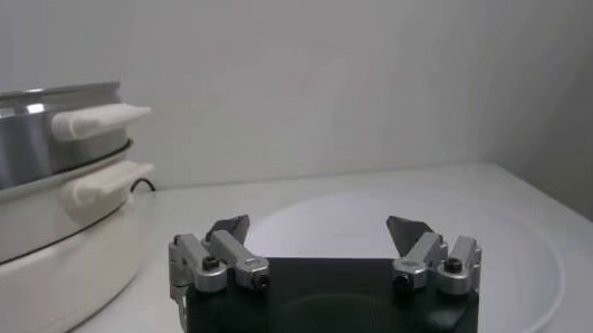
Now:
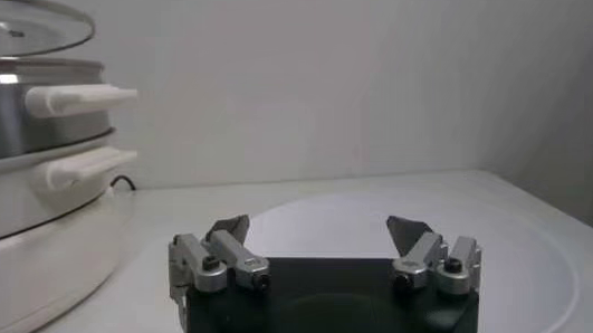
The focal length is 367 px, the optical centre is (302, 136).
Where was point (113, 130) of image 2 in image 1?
[130, 142]
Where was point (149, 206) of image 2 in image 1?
[166, 207]
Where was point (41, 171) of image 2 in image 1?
[69, 189]
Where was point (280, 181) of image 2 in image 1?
[291, 179]
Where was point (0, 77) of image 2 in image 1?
[29, 108]
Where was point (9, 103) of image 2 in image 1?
[37, 131]
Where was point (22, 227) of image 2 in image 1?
[55, 239]
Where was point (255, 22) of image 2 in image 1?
[260, 27]
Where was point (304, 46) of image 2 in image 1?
[309, 48]
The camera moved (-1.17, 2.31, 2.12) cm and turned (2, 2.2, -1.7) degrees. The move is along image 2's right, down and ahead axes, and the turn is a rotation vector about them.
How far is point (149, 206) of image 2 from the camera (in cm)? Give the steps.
Match in image 1: (166, 207)
Lens distortion: small
Corrected for the turn = (166, 207) rotated by (-2, -2.2, 1.7) degrees = (146, 217)
Shift in y = 217 - 206 = 11 px
Pixels from centre = 217 - 136 = 81 px
Depth = (focal length * move down - pixels from centre * move ahead) / shift = (367 * 2.31 - 81 * 2.12) / 11 = (847.77 - 171.72) / 11 = 676.05 / 11 = 61.5 cm
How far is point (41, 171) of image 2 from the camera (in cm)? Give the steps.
Match in image 1: (69, 189)
Lens distortion: small
Corrected for the turn = (69, 189) rotated by (-2, -2.2, 1.7) degrees = (46, 196)
Shift in y = 196 - 171 = 25 px
Pixels from centre = 196 - 136 = 60 px
Depth = (focal length * move down - pixels from centre * move ahead) / shift = (367 * 2.31 - 60 * 2.12) / 25 = (847.77 - 127.2) / 25 = 720.57 / 25 = 28.8 cm
